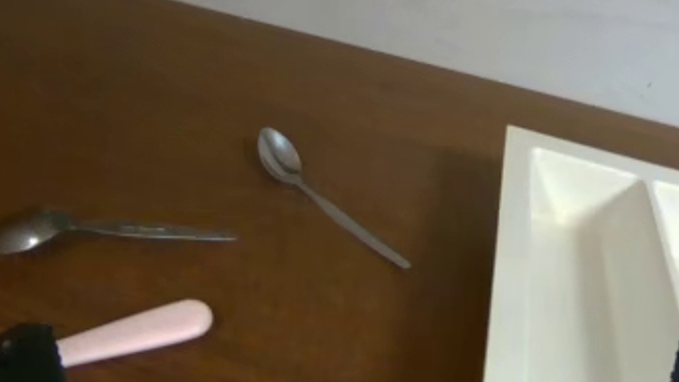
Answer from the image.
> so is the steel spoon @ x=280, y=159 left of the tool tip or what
Yes.
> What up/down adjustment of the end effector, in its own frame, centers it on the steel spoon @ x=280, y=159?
Down: 14.2 cm.
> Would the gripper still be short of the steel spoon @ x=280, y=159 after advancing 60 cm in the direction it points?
No.
